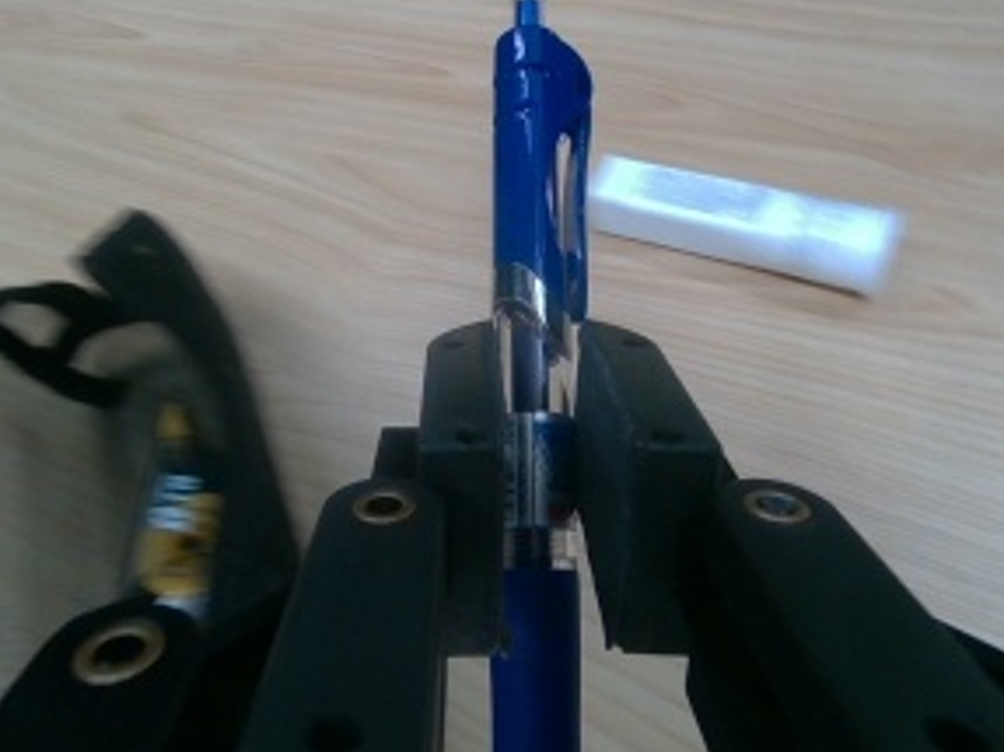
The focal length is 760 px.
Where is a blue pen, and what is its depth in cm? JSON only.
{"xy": [540, 152], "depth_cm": 10.1}
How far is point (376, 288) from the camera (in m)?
0.27
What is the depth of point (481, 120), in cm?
30.4
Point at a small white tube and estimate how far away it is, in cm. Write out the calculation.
Location: (823, 243)
Edge pixels: (736, 258), (751, 183)
Span in pixels = sqrt((751 - 736)^2 + (258 - 183)^2) = 76 px
Actual span ≈ 2.3 cm
Distance = focal length * actual span / span in pixels = 760 * 2.3 / 76 = 23.0 cm
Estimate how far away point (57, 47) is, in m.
0.40
